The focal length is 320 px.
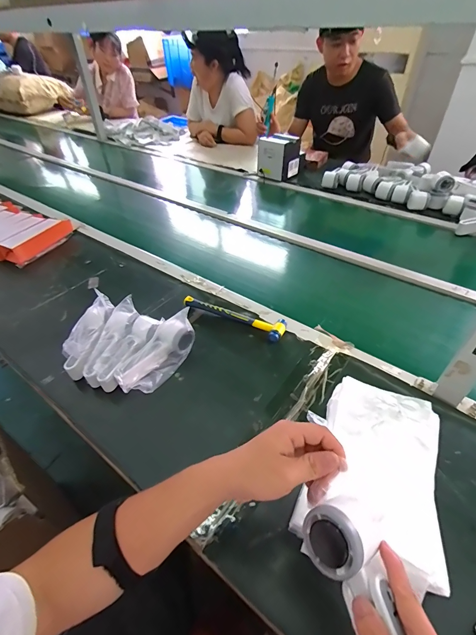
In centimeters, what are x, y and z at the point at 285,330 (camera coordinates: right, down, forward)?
(10.1, 2.7, 67.7)

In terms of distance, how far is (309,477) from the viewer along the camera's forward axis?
1.004ft

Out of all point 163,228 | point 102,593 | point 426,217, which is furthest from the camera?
point 163,228

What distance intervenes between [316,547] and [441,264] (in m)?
1.613

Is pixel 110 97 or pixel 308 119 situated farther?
pixel 110 97

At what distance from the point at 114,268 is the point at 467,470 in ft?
2.898

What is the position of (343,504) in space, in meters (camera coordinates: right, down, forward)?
(0.105, 0.186, 0.316)

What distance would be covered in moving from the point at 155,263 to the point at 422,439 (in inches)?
29.17

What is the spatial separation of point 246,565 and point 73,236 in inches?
39.51

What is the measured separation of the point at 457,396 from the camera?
20.14 inches

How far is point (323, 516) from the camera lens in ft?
0.988

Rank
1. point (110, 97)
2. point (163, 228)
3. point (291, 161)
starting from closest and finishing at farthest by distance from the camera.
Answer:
point (291, 161)
point (163, 228)
point (110, 97)

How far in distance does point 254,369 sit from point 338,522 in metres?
0.349

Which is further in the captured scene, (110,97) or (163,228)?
(110,97)

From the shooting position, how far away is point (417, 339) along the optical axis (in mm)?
666

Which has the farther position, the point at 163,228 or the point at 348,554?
the point at 163,228

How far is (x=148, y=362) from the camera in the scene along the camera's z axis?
0.594m

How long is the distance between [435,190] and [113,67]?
2.102 metres

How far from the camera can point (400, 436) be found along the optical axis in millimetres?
451

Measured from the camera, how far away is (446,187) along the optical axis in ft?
3.389

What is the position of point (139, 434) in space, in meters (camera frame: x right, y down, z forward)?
(-0.191, 0.226, 0.614)

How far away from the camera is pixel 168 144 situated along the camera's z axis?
176.9 centimetres

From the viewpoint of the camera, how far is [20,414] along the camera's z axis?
4.722 feet
